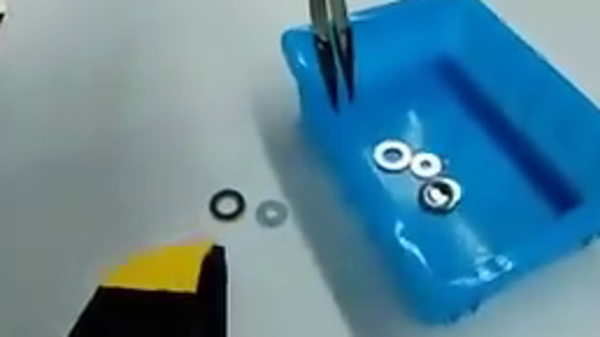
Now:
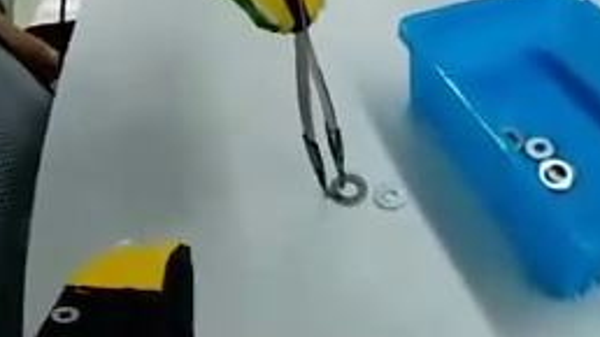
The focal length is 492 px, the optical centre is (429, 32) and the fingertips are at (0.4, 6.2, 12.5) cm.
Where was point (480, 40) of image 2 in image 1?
[377, 49]
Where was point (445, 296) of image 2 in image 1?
[320, 319]
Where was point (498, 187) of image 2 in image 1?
[373, 208]
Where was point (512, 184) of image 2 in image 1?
[378, 212]
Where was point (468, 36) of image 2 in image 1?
[364, 45]
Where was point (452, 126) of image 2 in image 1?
[332, 142]
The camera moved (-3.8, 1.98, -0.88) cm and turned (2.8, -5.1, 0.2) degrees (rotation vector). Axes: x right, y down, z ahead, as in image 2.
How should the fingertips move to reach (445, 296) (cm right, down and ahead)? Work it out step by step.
Match in image 1: (320, 319)
Lens distortion: too large to triangulate
Estimated depth ≈ 18.7 cm
Right of the camera ≈ 0.7 cm
Down from the camera ≈ 11.2 cm
Offset = (right, down, depth) - fingertips = (0.7, 11.2, 18.7) - (0.4, 6.2, 12.5) = (0.3, 5.0, 6.2) cm
Between the fingers? no
